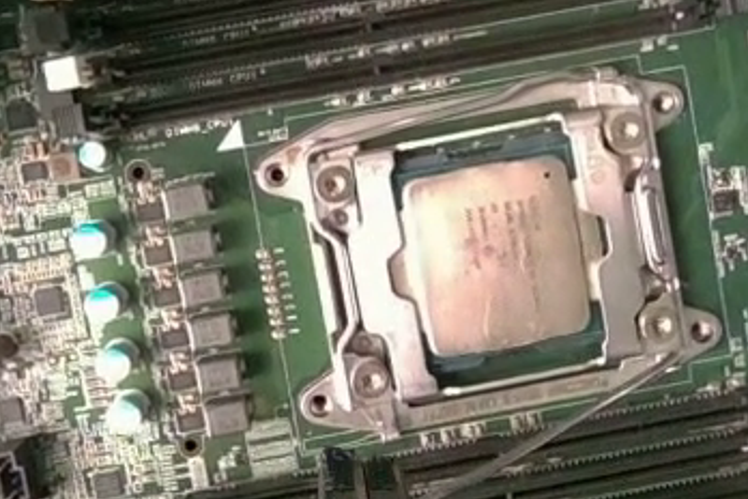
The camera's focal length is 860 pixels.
**If this photo were rotated a quarter turn clockwise, which part would the thin retention lever at [529, 448] end up in, bottom or top?**
bottom

**Scanning the photo from its right edge to its left, does the centre come after or before the thin retention lever at [529, 448]?**
after

**If the photo is revealed on screen with an upward wipe, which of the cpu at [501, 252] or the thin retention lever at [529, 448] shows up first?**
the thin retention lever

